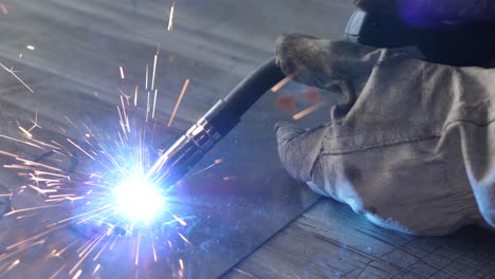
Query: Teleop here, how wide is the welding torch so I can set the jaws in mm? No need to be exact. Don't use digits.
Result: thirty millimetres
